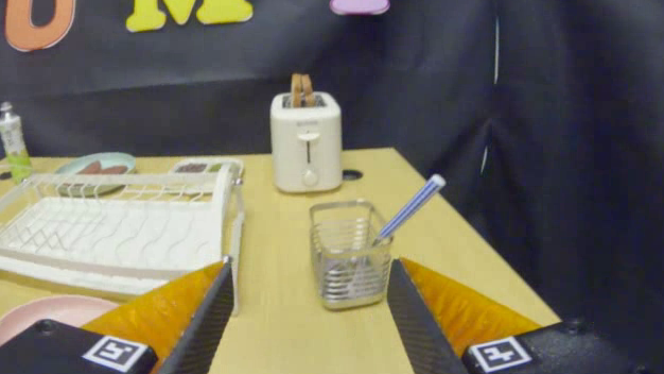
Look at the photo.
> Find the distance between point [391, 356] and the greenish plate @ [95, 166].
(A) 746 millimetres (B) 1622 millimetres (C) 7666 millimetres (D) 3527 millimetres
(A) 746 millimetres
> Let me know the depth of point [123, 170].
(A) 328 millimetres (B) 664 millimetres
(B) 664 millimetres
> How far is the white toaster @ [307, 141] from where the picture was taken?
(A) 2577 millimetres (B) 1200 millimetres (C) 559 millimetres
(C) 559 millimetres
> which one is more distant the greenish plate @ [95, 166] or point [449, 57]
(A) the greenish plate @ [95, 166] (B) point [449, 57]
(B) point [449, 57]
